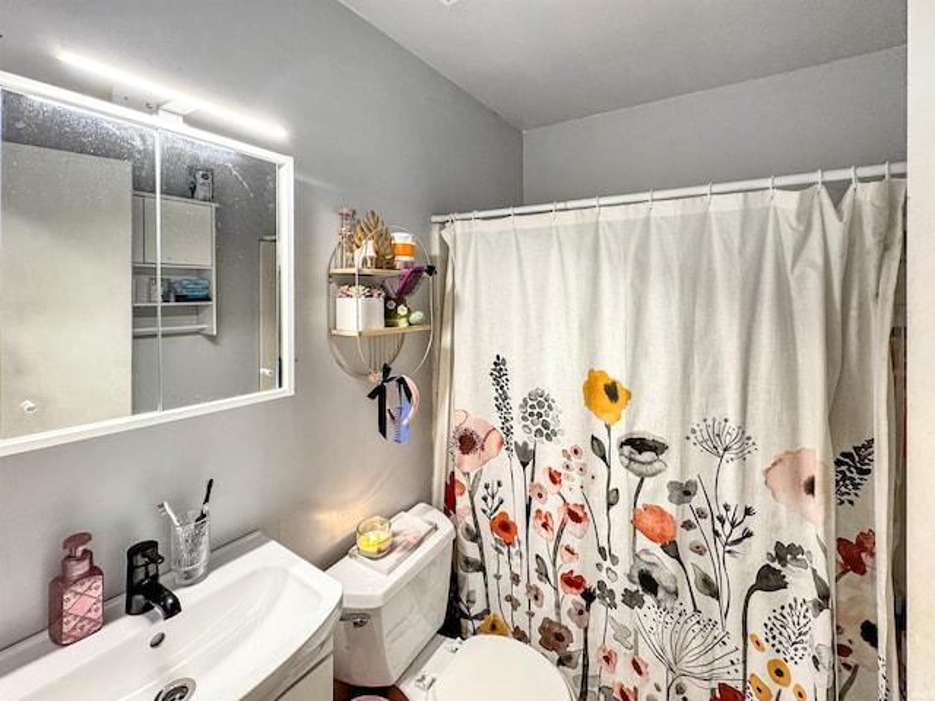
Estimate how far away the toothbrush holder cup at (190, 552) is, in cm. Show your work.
Edge pixels: (190, 510), (190, 585)
Real size across the line of sight ~ 17.0 cm
Size in pixels = 585 - 510 = 75 px
Focal length ~ 470 px
Depth = focal length * real size / size in pixels = 470 * 17.0 / 75 = 106.5 cm
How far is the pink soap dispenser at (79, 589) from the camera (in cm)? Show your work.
Edge pixels: (77, 533), (75, 643)
Real size across the line of sight ~ 21.0 cm
Size in pixels = sqrt((77 - 75)**2 + (643 - 533)**2) = 110 px
Depth = focal length * real size / size in pixels = 470 * 21.0 / 110 = 89.7 cm
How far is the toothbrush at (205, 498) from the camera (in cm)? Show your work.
Edge pixels: (212, 478), (199, 521)
Real size across the line of sight ~ 10.7 cm
Size in pixels = sqrt((212 - 199)**2 + (521 - 478)**2) = 45 px
Depth = focal length * real size / size in pixels = 470 * 10.7 / 45 = 111.8 cm
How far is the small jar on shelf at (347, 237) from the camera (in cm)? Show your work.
Edge pixels: (347, 207), (345, 268)
Real size across the line of sight ~ 18.6 cm
Size in pixels = sqrt((347 - 345)**2 + (268 - 207)**2) = 61 px
Depth = focal length * real size / size in pixels = 470 * 18.6 / 61 = 143.3 cm
